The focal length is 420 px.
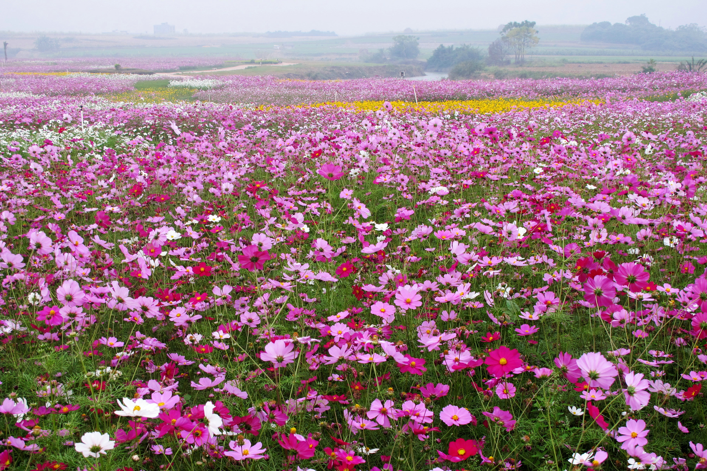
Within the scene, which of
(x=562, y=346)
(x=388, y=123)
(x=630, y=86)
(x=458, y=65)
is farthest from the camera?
(x=458, y=65)

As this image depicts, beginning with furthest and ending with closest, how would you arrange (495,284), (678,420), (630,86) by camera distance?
(630,86) > (495,284) > (678,420)

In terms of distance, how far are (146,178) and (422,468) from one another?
147 inches

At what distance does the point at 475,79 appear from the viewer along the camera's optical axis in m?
32.8

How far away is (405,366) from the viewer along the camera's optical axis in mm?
1305

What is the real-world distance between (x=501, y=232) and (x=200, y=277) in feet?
5.98

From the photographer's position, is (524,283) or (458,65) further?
(458,65)

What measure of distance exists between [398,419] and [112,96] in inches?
829

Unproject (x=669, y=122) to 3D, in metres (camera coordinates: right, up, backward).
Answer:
(6.11, 2.19, -8.07)

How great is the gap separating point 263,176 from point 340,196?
2.16 metres

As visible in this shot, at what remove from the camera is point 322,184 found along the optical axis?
4223 millimetres

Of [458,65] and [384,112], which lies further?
[458,65]

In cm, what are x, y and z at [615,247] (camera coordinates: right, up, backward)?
(166, -8, -265)

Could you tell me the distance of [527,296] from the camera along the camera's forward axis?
6.59 feet

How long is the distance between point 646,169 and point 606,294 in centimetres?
388

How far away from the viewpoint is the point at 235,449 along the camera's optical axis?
106 centimetres

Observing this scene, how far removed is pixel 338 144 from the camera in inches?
179

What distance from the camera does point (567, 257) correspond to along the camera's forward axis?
2.05 m

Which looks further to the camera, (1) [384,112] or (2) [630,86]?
(2) [630,86]

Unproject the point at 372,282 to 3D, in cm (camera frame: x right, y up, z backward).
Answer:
(10, -25, -223)

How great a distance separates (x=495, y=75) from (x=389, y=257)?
35.6 m

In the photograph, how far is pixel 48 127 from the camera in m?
7.94

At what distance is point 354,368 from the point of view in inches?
55.1
